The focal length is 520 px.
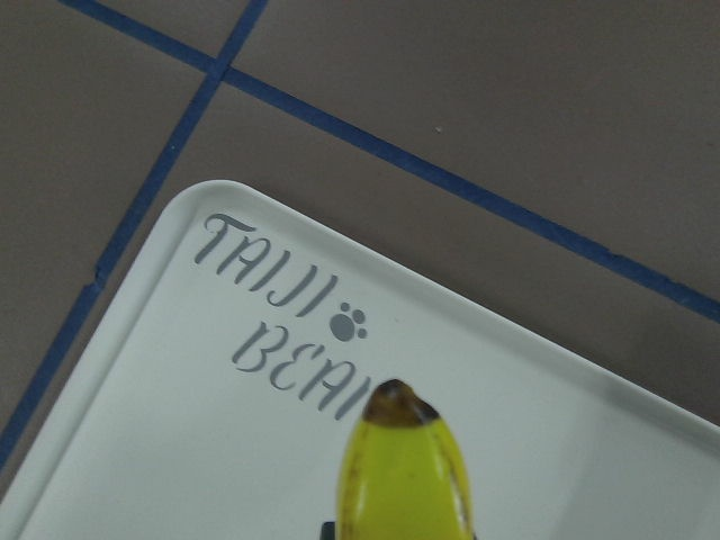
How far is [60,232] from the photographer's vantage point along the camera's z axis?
29.0 centimetres

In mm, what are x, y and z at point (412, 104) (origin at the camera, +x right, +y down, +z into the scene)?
(28, -93, 288)

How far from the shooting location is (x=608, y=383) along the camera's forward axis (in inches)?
10.01

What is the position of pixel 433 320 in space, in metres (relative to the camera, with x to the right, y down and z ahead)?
(0.037, 0.024, 0.268)

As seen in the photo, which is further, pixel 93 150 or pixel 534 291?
pixel 93 150

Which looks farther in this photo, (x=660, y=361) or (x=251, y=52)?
(x=251, y=52)

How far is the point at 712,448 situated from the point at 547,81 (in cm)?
20.3

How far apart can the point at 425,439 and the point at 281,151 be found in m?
0.201

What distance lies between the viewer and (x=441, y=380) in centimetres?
26.3

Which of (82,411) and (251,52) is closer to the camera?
(82,411)

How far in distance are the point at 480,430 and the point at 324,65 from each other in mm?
213

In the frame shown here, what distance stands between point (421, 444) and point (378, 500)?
0.057ft

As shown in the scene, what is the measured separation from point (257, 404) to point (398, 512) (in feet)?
0.540

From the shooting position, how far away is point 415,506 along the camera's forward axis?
0.116m

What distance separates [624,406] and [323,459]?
15.0cm

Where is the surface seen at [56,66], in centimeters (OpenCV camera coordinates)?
(-17.8, -12.1, 30.5)

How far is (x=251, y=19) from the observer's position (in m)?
0.302

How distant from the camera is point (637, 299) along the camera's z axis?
0.264 metres

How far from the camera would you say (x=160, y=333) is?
10.86 inches

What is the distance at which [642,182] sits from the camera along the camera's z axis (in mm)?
273

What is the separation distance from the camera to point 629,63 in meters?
0.283
